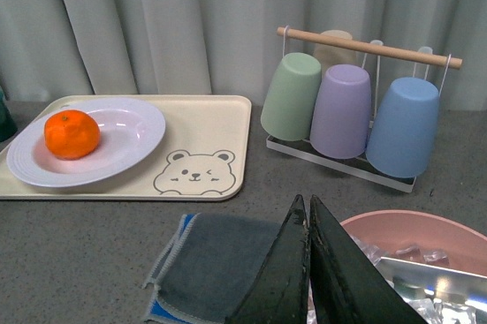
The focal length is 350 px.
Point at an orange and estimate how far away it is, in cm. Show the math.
Pixel: (72, 132)
Opposite edges: (67, 111), (77, 159)
Size in pixels = √((77 - 67)² + (159 - 111)²) = 49 px
Real size ≈ 7.5 cm
Distance from the camera = focal length · real size / size in pixels = 350 · 7.5 / 49 = 53.6 cm
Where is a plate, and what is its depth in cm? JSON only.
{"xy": [126, 139], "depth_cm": 58.3}
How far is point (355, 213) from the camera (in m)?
0.45
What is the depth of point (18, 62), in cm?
66.5
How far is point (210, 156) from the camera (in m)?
0.55
